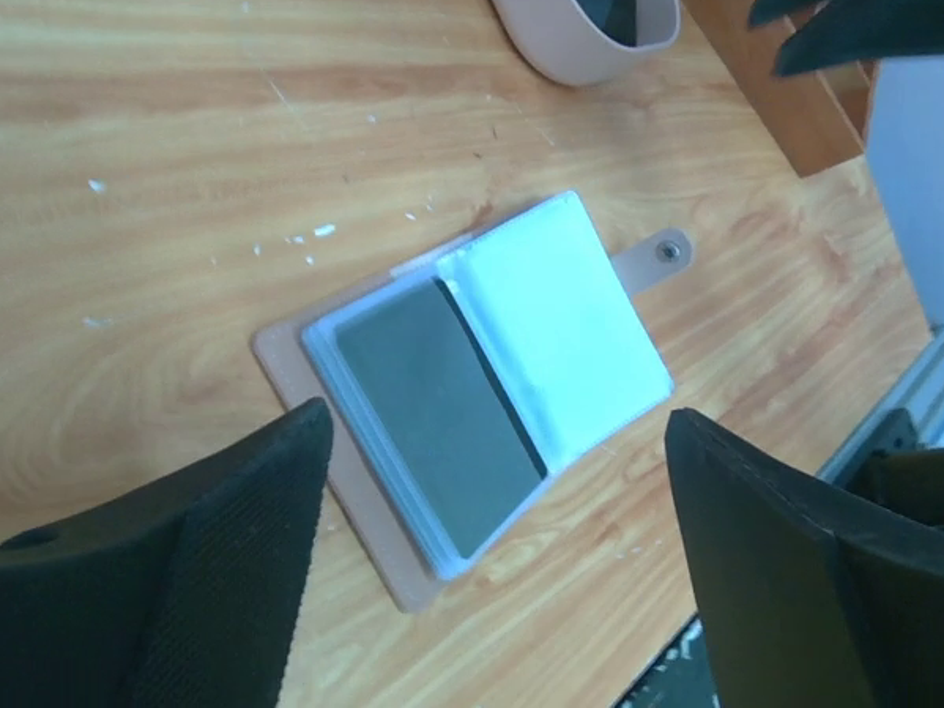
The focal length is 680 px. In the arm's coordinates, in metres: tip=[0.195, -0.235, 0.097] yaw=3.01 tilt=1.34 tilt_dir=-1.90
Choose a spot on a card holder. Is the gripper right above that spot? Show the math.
Card holder: at (479, 361)
Spot straight below the gripper: (320, 476)
Error right in the picture: about 0.052 m
Error up in the picture: about 0.048 m
Picture right, in the arm's axes = (cos(yaw), sin(yaw)) = (cos(3.01), sin(3.01)) = (-0.991, 0.131)
Picture up, in the arm's axes = (-sin(yaw), cos(yaw)) = (-0.131, -0.991)
Move = error right * picture right + error up * picture up = 0.052 * (-0.991, 0.131) + 0.048 * (-0.131, -0.991) = (-0.058, -0.041) m
Goal = tip + move = (0.195, -0.235) + (-0.058, -0.041) = (0.137, -0.276) m
Length of the move = sqrt((-0.058)^2 + (-0.041)^2) = 0.071 m
Lined up (within 0.02 m)? 0.071 >= 0.02, so no
